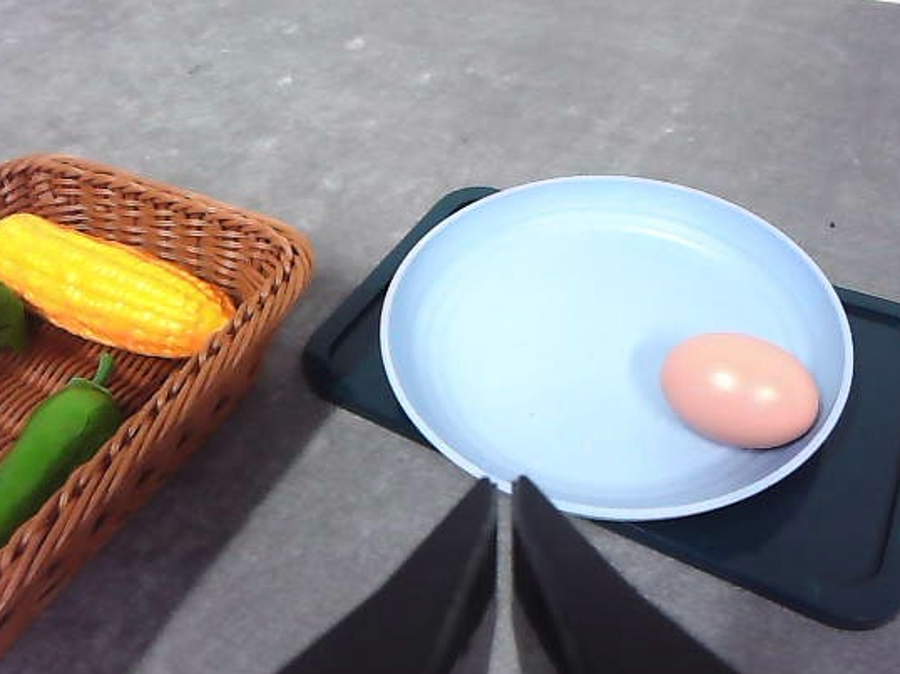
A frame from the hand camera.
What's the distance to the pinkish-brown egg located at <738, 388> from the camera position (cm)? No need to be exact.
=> 28 cm
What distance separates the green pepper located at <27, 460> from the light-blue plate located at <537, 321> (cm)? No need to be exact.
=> 21 cm
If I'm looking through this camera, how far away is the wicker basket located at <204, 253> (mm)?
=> 356 mm
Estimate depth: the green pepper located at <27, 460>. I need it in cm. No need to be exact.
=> 27 cm
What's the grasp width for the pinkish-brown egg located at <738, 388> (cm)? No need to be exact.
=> 6 cm
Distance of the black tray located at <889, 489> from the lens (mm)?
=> 293 mm
